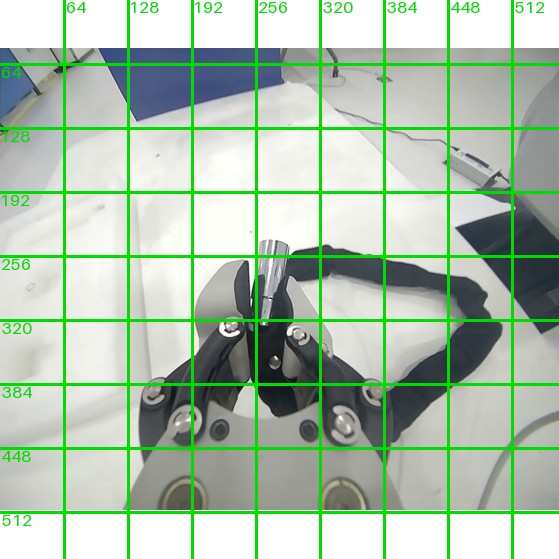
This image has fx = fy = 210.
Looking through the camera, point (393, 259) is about 0.221 m away.
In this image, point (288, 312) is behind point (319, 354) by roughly 0.022 m.
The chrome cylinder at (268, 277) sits 0.122 m from the camera.
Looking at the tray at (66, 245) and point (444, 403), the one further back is the tray at (66, 245).
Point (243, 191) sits 0.304 m from the camera.
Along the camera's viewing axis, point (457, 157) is 1.094 m out.
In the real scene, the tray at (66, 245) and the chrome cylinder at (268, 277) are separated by 0.281 m, point to point.
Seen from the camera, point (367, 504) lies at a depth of 0.044 m.
